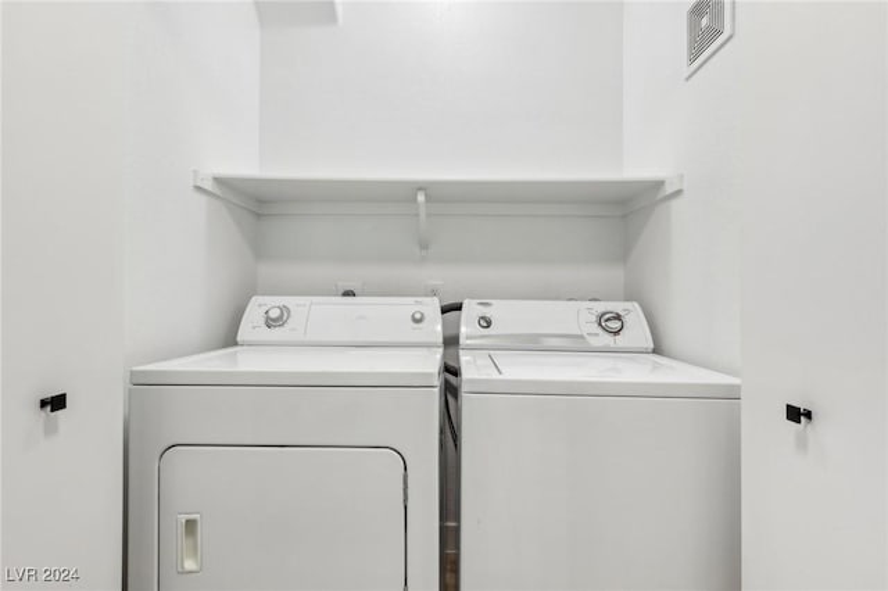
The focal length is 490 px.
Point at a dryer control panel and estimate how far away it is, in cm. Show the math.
Pixel: (342, 321)
Opposite edges: (240, 321), (440, 322)
Span in pixels = sqrt((440 - 240)^2 + (322 - 321)^2) = 200 px
Actual span: about 65.3 cm
Depth = focal length * actual span / span in pixels = 490 * 65.3 / 200 = 160.0 cm
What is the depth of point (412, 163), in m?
1.853
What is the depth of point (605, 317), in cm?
160.4
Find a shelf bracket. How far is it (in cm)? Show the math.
Pixel: (224, 192)
Opposite edges: (192, 175), (261, 211)
Span in pixels = sqrt((261 - 192)^2 + (211 - 175)^2) = 78 px
Actual span: about 23.9 cm
Depth = focal length * actual span / span in pixels = 490 * 23.9 / 78 = 150.1 cm
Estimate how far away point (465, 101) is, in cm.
185.0
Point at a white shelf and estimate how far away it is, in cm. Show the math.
Pixel: (439, 196)
Opposite edges: (193, 183), (676, 192)
Span in pixels = sqrt((676 - 193)^2 + (192 - 183)^2) = 483 px
Actual span: about 169.0 cm
Depth = focal length * actual span / span in pixels = 490 * 169.0 / 483 = 171.4 cm
